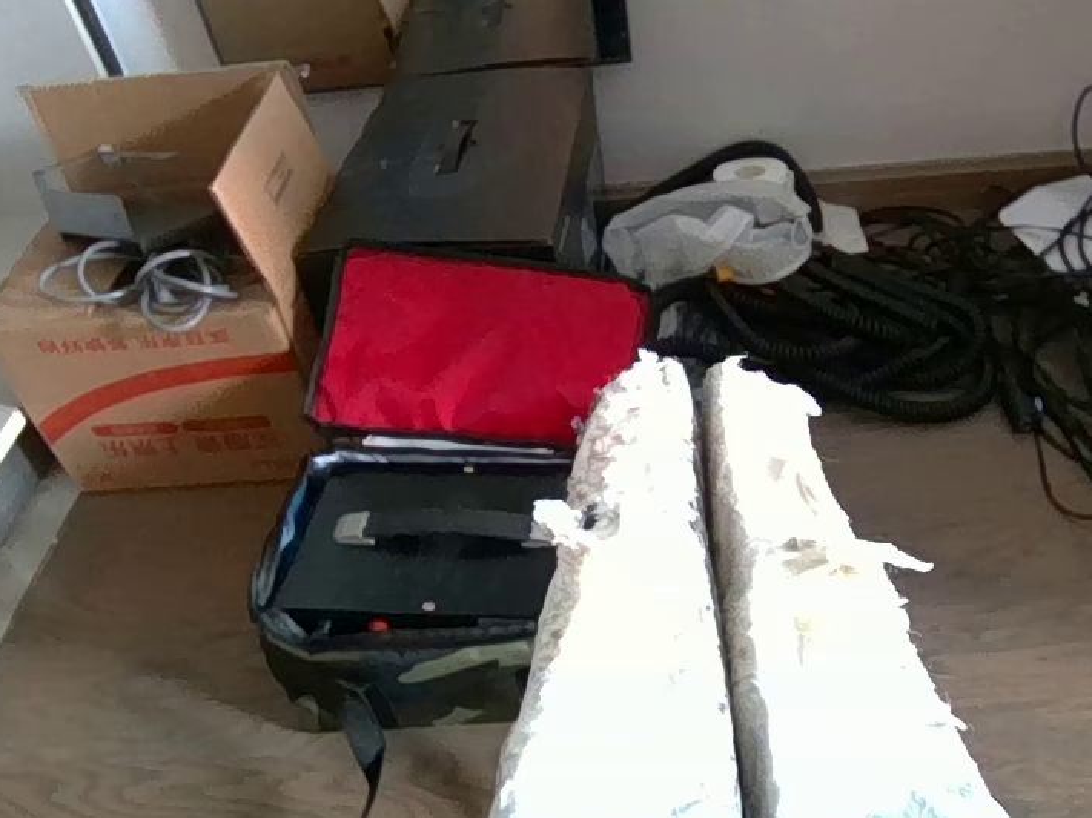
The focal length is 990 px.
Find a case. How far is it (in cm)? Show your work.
Position in the image: (472, 353)
Edge pixels: (378, 720), (501, 259)
Span in pixels = sqrt((501 - 378)^2 + (720 - 259)^2) = 477 px
Real span ≈ 41.8 cm
Distance = focal length * real span / span in pixels = 990 * 41.8 / 477 = 86.8 cm
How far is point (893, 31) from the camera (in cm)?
117.2
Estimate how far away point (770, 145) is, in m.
1.27
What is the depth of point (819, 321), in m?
1.10
